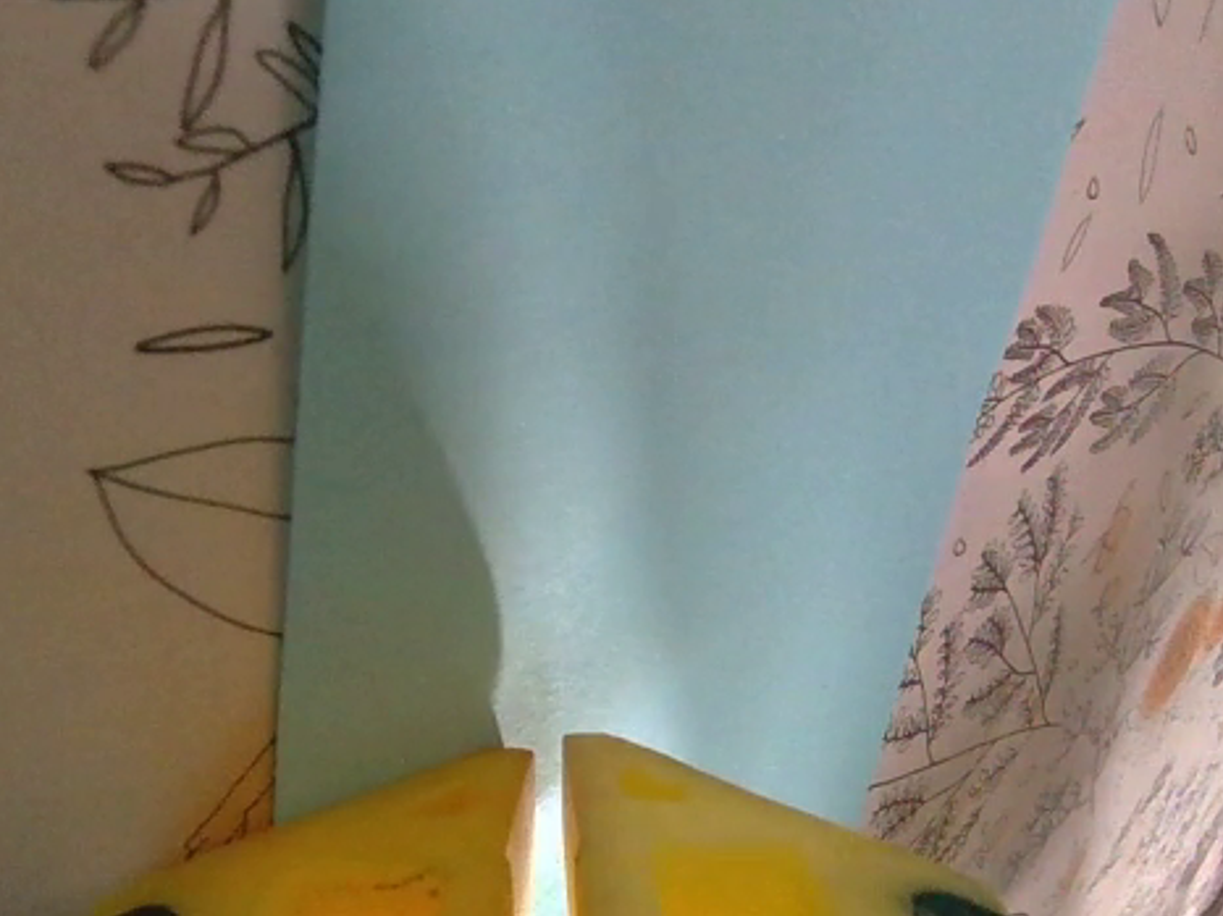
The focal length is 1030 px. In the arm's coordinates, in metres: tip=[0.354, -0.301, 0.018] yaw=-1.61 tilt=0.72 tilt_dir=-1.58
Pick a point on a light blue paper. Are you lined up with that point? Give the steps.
Light blue paper: at (699, 108)
Where the gripper would land if it went straight down: (533, 780)
Gap right in the picture ~ 0.016 m
Gap up in the picture ~ 0.059 m
Picture right, in the arm's axes = (cos(yaw), sin(yaw)) = (cos(-1.61), sin(-1.61)) = (-0.039, -0.999)
Picture up, in the arm's axes = (-sin(yaw), cos(yaw)) = (0.999, -0.039)
Move = gap right * picture right + gap up * picture up = 0.016 * (-0.039, -0.999) + 0.059 * (0.999, -0.039) = (0.058, -0.018) m
Target = tip + move = (0.354, -0.301) + (0.058, -0.018) = (0.412, -0.319) m
Distance to move = sqrt(0.058**2 + (-0.018)**2) = 0.061 m
Lined up (within 0.02 m)? 0.061 >= 0.02, so no
